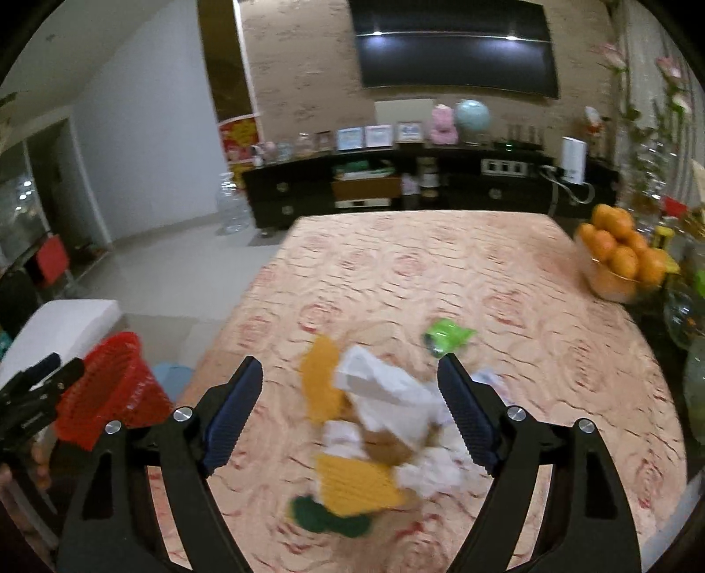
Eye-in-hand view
1. How distant is the green wrapper at x=445, y=334 from the point at x=472, y=110? Reply in plain English.
52 in
2. Please give distance of the rose-patterned cloth at x=440, y=273 from the point at x=318, y=301. Reply in plain English.
They're about 8 in apart.
3. What's the camera depth reading for the green wrapper at x=445, y=334? Reply in plain English.
The camera is 11 in from the green wrapper at x=445, y=334.
4. How much is the distance from the point at x=172, y=96 to the point at x=223, y=438? Reply in plain English.
Looks like 100 in.
5. depth of the rose-patterned cloth at x=440, y=273
Reply in plain English.
Roughly 16 in.
6. What's farther from the viewpoint: the point at x=433, y=486 or the point at x=172, y=96? Reply in plain English.
The point at x=172, y=96 is the more distant one.
7. depth of the point at x=570, y=249
Reply in plain English.
About 16 in from the camera.
